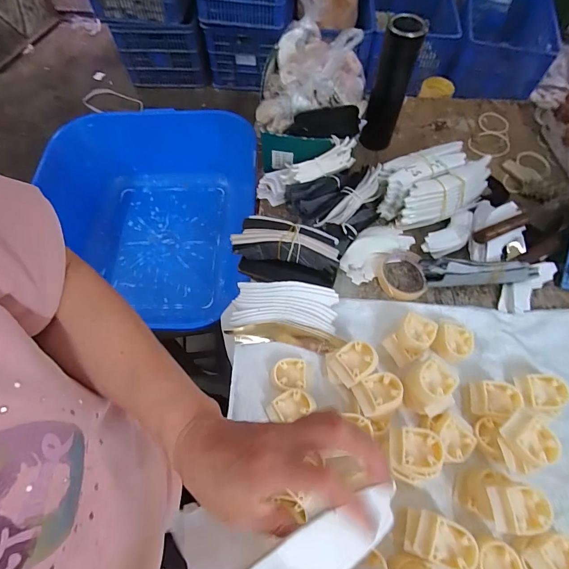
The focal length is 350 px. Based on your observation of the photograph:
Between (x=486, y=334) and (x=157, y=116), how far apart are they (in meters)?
0.904

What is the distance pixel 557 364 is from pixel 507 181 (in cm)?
38.7

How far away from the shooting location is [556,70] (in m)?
2.106

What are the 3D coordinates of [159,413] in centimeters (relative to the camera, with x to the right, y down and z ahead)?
(-9.0, 9.4, 25.1)

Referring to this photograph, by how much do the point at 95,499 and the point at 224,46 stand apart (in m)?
2.005

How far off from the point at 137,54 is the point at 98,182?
1.149 metres

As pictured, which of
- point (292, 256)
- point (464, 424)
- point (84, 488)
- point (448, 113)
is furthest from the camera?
point (448, 113)

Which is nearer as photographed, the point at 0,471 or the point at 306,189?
the point at 0,471

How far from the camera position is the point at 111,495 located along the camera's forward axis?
0.233m

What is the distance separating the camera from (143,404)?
25.3cm

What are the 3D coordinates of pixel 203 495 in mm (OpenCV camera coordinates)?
(-54, 141, 231)

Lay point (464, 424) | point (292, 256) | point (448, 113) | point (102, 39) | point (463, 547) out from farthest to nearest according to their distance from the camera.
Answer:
point (102, 39) → point (448, 113) → point (292, 256) → point (464, 424) → point (463, 547)

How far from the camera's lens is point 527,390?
19.29 inches

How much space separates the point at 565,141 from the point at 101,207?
113.7 cm

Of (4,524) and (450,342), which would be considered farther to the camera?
(450,342)

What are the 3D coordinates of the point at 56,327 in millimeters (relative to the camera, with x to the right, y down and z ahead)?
(-168, 32, 257)

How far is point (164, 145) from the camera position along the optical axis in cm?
95.3

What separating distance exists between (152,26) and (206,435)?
6.482 feet

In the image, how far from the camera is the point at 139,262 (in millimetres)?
905

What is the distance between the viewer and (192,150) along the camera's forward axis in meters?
0.962

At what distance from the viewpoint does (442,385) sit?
448 mm

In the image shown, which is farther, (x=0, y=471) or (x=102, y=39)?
(x=102, y=39)

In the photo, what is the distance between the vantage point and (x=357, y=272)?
1.952ft
